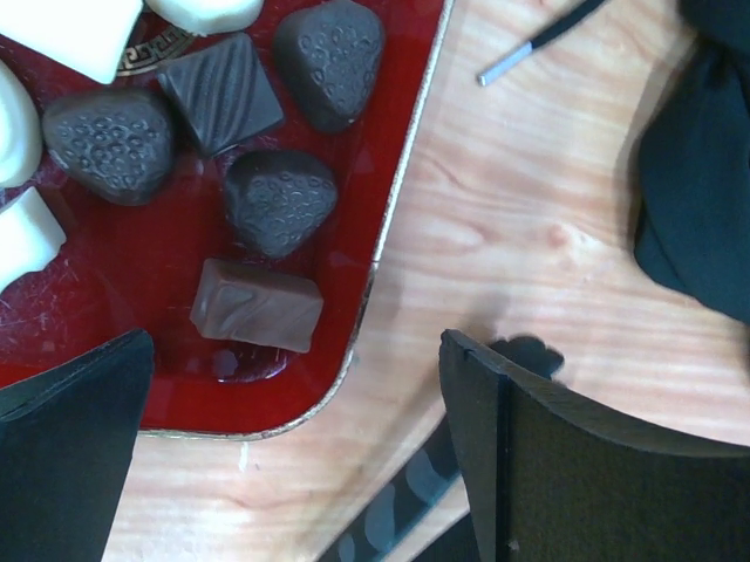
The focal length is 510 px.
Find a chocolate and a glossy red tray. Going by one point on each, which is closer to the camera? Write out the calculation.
Chocolate: pixel (258, 305), depth: about 14.2 cm
Glossy red tray: pixel (233, 389), depth: about 16.4 cm
Compare the depths: 14.2 < 16.4
Closer to the camera: chocolate
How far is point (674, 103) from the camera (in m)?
0.17
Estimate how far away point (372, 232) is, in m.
0.14
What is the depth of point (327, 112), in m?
0.13
